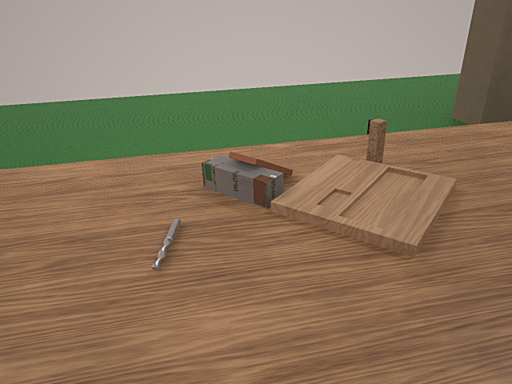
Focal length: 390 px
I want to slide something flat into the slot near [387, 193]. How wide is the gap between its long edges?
2 inches.
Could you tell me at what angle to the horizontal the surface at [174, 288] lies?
0 degrees.
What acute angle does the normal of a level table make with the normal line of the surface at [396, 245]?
90 degrees.
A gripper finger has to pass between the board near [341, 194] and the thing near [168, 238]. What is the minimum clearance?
4 inches.
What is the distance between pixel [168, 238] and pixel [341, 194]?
8 inches.
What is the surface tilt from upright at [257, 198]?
0 degrees.
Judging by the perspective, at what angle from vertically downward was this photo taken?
64 degrees.
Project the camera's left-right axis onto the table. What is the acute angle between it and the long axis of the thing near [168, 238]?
87 degrees.
